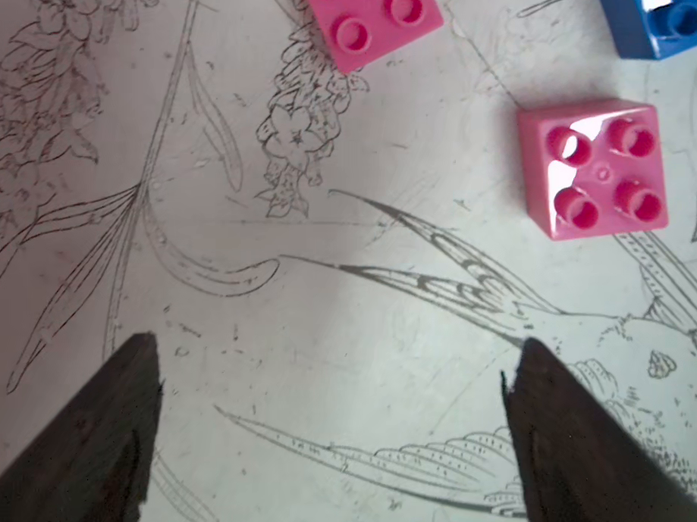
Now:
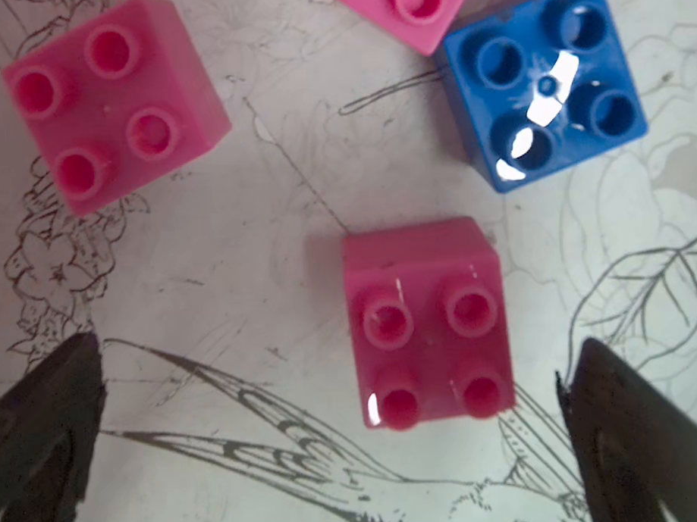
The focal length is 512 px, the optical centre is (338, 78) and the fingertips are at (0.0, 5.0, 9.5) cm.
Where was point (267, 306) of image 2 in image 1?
[456, 166]
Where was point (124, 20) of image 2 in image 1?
out of view
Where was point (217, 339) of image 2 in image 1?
[416, 192]
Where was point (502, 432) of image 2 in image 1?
[642, 275]
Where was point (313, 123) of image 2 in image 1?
[497, 23]
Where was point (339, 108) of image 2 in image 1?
[517, 12]
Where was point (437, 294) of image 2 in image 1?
[612, 131]
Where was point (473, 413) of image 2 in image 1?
[642, 226]
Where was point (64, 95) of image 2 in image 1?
out of view
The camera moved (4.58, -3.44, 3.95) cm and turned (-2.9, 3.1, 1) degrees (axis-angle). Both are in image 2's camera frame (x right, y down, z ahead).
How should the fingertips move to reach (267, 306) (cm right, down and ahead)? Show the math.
Match in image 1: (456, 166)
Lens distortion: small
Without the rotation = (456, 166) rotated by (2.9, -3.1, -1) degrees = (428, 137)
Shift in y = 137 - 306 = -169 px
Pixels from centre = 137 - 78 = 59 px
Depth = (focal length * move down - pixels from centre * move ahead) / shift = (512 * (-3.44) - 59 * 3.95) / (-169) = (-1761.28 - 233.05) / (-169) = -1994.33 / (-169) = 11.8 cm
Right of the camera ~ -1.6 cm
Down from the camera ~ 4.9 cm
From the fingertips = (right, down, depth) - fingertips = (-1.6, 4.9, 11.8) - (0.0, 5.0, 9.5) = (-1.6, -0.1, 2.3) cm
Between the fingers? no
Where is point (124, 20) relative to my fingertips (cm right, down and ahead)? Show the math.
Match in image 1: out of view, so can't triangulate
Depth by eye ~ 9.8 cm
Right of the camera = (x - centre x) * depth / focal length = (124 - 338) * 9.8 / 512 = -4.1 cm
Down from the camera = (y - centre y) * depth / focal length = (20 - 78) * 9.8 / 512 = -1.1 cm
From the fingertips = (right, down, depth) - fingertips = (-4.1, -1.1, 9.8) - (0.0, 5.0, 9.5) = (-4.1, -6.1, 0.3) cm
Between the fingers? no
